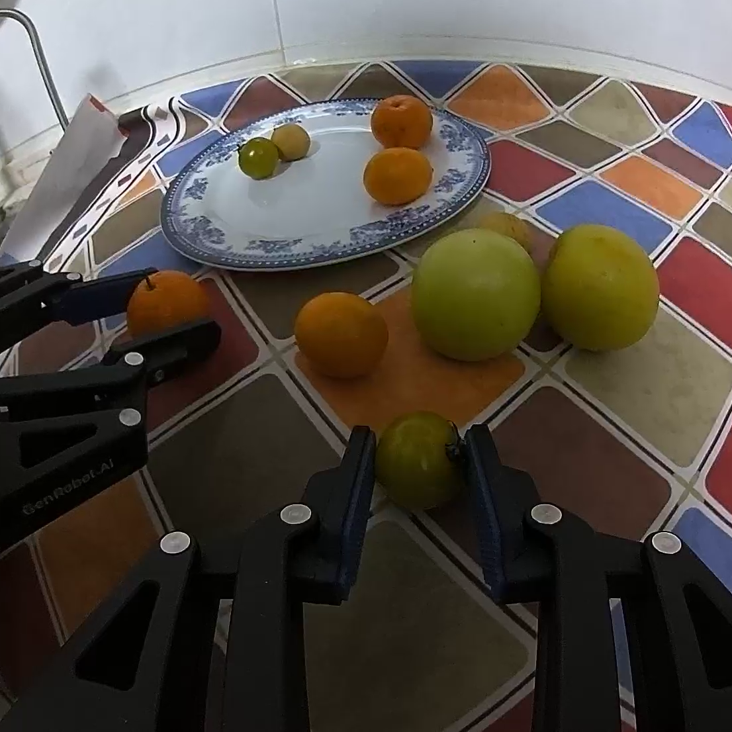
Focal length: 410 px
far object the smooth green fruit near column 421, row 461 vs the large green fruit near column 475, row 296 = the large green fruit
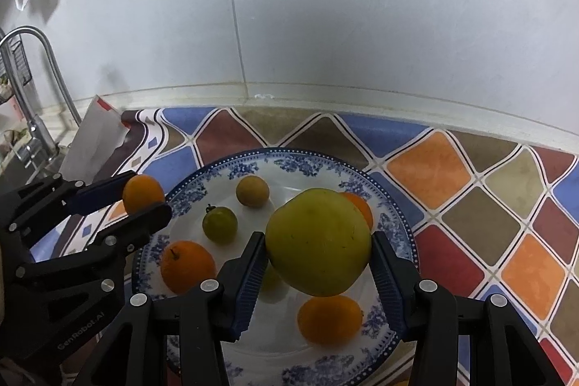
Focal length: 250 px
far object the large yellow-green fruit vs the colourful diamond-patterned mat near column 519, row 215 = the colourful diamond-patterned mat
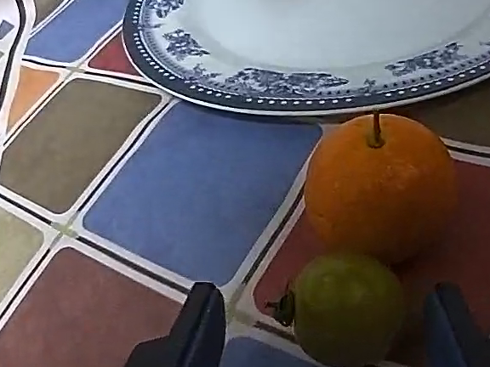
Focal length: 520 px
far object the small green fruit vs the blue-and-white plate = the blue-and-white plate
